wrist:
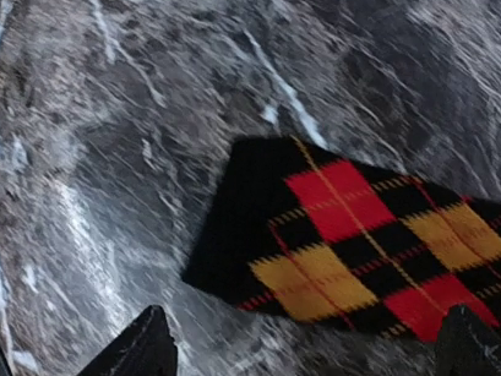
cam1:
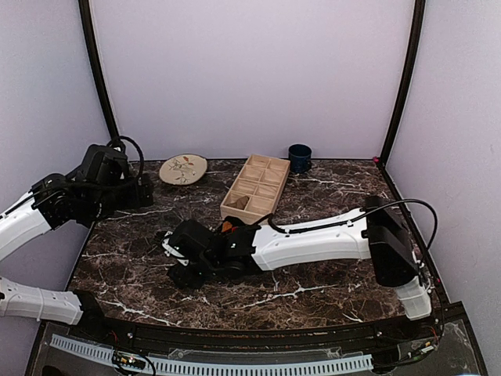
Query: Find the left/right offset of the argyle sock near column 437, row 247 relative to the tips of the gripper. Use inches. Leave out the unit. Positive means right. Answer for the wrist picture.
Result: 2.5
